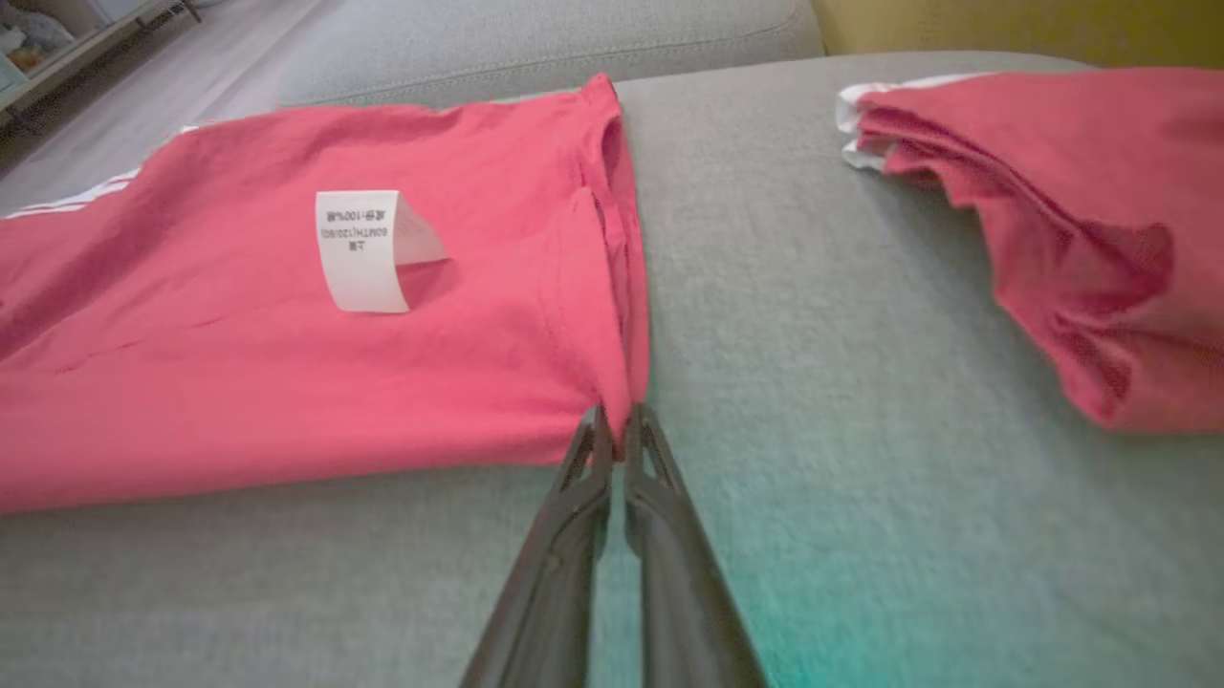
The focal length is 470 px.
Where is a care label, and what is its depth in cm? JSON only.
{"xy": [368, 250], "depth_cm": 13.0}
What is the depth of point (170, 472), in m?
0.12
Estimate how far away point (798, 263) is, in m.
0.16
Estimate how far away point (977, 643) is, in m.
0.10
